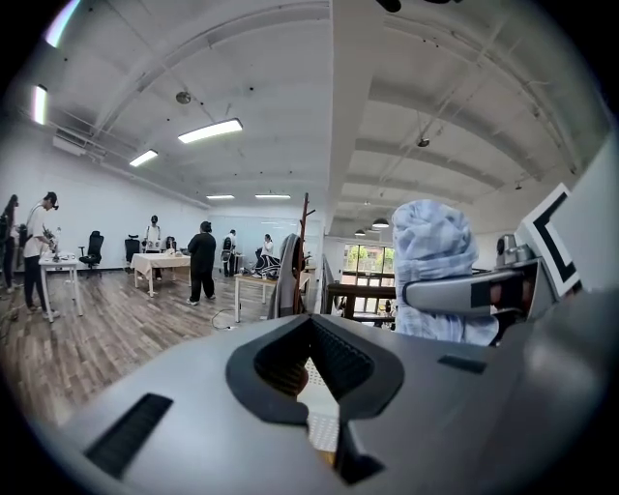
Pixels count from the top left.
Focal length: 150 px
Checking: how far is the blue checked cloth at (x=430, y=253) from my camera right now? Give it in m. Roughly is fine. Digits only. 0.11
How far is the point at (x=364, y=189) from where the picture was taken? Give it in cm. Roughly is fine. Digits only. 469
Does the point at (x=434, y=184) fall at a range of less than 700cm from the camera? Yep
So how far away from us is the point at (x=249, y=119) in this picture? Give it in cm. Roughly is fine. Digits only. 224
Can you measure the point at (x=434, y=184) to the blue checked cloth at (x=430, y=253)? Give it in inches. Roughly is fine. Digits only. 231
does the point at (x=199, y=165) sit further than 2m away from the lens Yep
